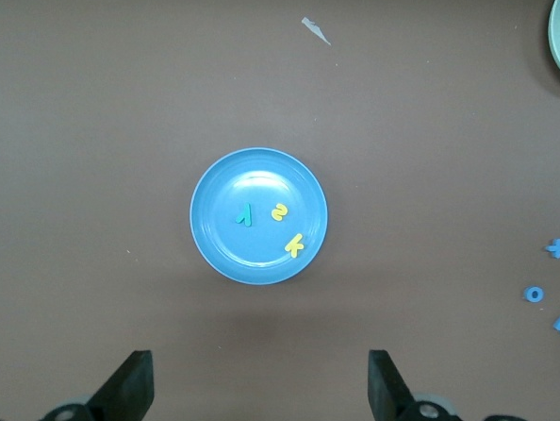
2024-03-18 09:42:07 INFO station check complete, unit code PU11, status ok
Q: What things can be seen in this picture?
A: There is a blue plate holding one teal and two yellow pieces, some small blue pieces at the right, a pale scrap, part of a pale teal item in the corner, and dark gripper fingers.
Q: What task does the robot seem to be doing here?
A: Sorting small pieces onto a plate
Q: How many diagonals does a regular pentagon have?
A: A regular pentagon has five diagonals.
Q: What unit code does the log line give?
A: The log line gives the unit code PU11.
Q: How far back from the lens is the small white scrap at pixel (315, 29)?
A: 0.540 meters
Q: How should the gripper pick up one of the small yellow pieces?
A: Pinch it gently by its edges
